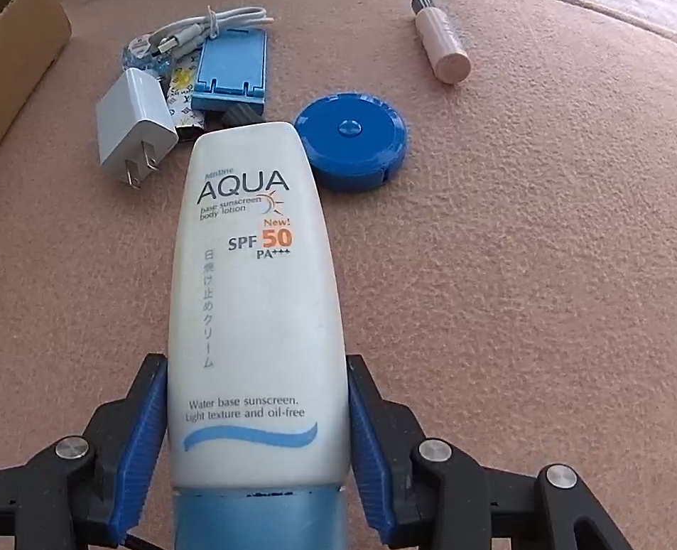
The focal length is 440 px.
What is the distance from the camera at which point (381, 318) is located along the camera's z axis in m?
0.160

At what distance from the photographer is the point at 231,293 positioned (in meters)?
0.105

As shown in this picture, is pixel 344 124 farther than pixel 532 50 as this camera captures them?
No

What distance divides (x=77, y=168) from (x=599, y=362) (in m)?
0.259

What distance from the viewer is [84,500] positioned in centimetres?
6.2

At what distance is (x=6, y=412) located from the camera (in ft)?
0.456

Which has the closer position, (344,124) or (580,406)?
(580,406)

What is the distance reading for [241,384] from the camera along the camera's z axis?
9.5 cm

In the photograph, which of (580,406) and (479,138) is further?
(479,138)

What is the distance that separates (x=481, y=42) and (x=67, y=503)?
284 millimetres

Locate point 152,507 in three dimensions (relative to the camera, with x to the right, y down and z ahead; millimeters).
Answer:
(-61, 83, 129)

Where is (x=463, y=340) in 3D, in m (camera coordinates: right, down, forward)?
(0.046, 0.024, 0.156)

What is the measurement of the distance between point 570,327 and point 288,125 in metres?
0.131

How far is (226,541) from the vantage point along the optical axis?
8.1cm

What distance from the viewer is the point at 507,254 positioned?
17.1cm

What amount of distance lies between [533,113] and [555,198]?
54 millimetres

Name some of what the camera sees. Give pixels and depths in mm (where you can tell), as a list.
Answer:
- round blue tape measure (351, 142): 178 mm
- coiled white cable (199, 32)
- blue phone stand (232, 71): 208 mm
- white charger plug (136, 128): 163 mm
- white AQUA sunscreen tube (257, 271): 108 mm
- pink stick (442, 42): 202 mm

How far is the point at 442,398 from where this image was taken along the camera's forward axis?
0.147 meters
